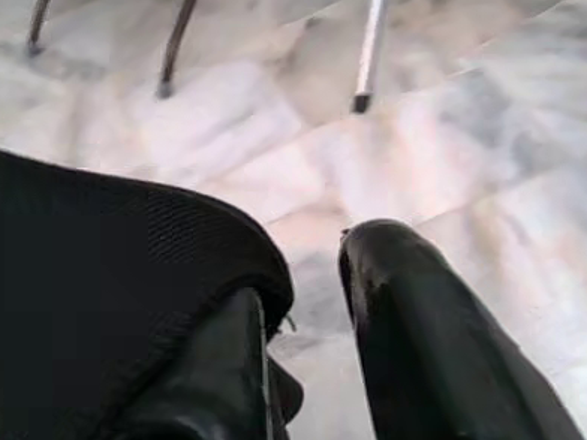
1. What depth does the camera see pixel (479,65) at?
That's 1.08 metres.
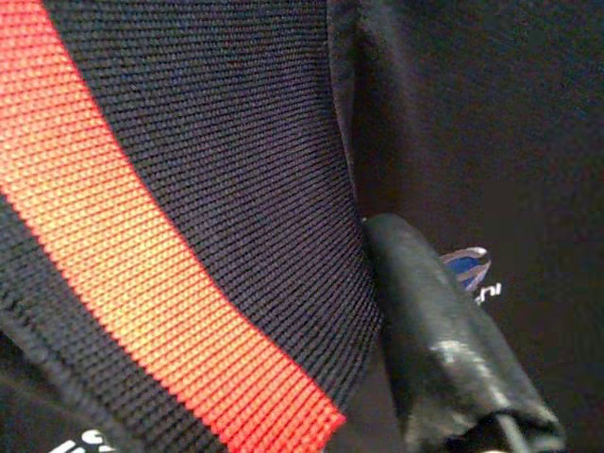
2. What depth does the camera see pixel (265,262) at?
That's 0.07 metres.
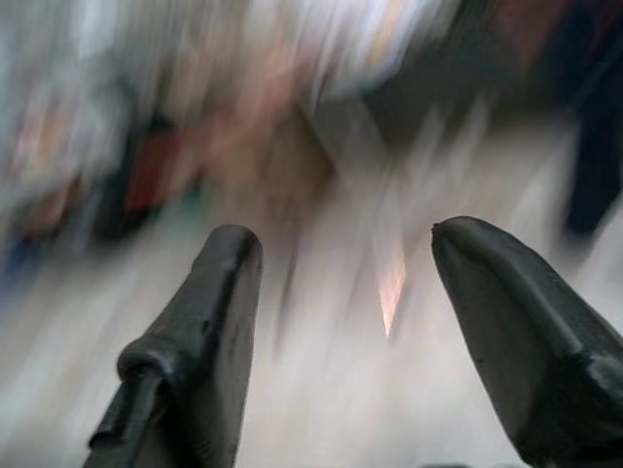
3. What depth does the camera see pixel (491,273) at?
That's 0.07 metres.
